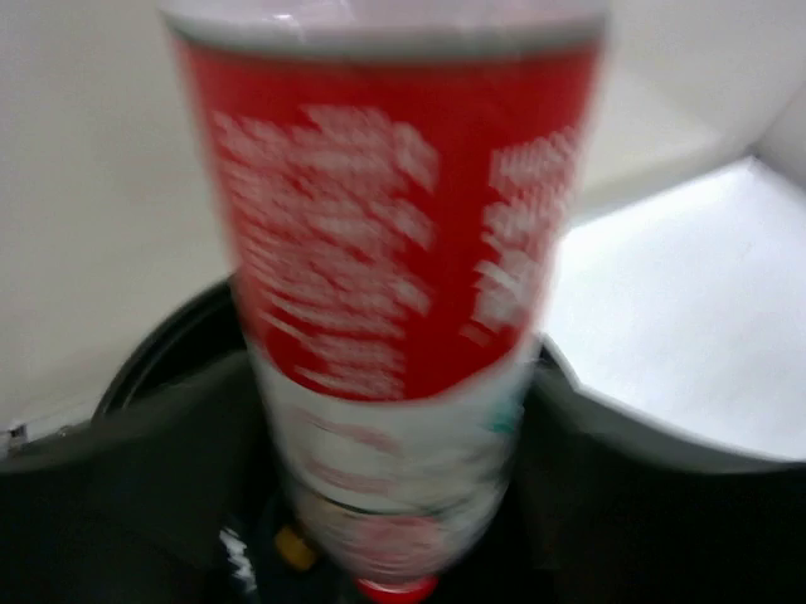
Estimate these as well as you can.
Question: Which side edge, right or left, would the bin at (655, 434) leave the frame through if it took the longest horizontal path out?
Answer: left

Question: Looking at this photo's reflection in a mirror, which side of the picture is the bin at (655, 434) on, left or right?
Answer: left

